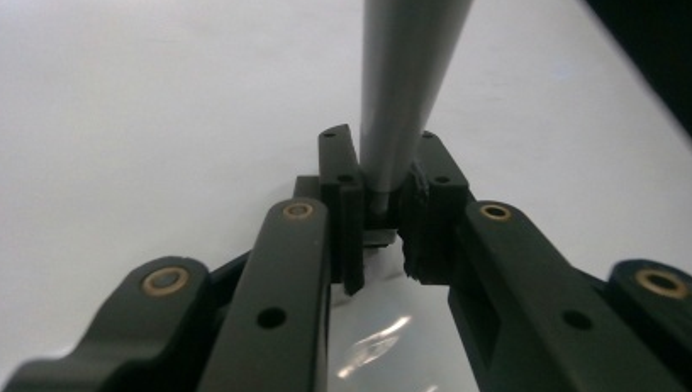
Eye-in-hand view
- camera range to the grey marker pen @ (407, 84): 58 mm
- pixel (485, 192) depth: 147 mm
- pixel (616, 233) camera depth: 170 mm
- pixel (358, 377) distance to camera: 104 mm
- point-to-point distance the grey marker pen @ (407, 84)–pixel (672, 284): 55 mm
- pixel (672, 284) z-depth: 59 mm
